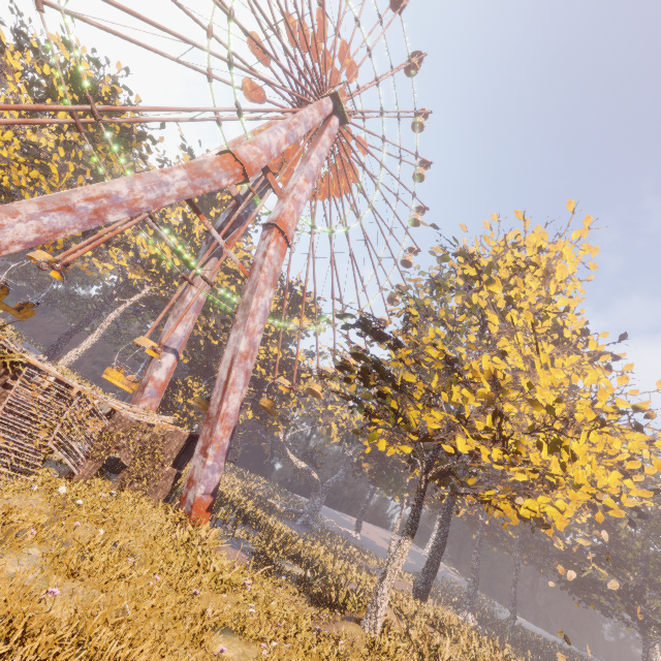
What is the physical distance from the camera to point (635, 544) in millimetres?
37375

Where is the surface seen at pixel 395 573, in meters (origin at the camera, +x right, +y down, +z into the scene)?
(2.51, 9.46, 12.86)

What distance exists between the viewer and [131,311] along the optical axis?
56.0m

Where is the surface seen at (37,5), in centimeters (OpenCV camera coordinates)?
(-1186, -1315, 1338)

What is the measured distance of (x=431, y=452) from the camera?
48.9ft

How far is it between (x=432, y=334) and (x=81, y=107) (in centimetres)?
1649

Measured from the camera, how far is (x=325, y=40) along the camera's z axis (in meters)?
23.9

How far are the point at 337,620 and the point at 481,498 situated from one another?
25.9 feet

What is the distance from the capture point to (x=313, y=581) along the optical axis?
16.6m

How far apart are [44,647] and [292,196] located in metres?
20.1

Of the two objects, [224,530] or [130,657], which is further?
[224,530]

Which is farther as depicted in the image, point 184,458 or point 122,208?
point 184,458

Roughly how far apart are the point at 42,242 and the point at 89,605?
1008 cm

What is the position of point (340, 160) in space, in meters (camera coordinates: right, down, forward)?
(0.89, -15.36, 29.88)

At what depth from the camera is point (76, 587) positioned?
7.45m

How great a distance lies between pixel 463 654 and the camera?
18250 millimetres

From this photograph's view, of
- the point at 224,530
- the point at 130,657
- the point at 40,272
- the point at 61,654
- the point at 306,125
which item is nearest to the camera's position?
the point at 61,654

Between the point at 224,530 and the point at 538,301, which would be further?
the point at 224,530

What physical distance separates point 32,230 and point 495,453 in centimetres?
1654

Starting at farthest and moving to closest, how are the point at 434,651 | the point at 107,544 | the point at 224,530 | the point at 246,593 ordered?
1. the point at 224,530
2. the point at 434,651
3. the point at 246,593
4. the point at 107,544

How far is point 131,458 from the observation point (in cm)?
1536

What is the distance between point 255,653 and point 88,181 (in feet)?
148

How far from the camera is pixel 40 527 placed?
30.5 feet
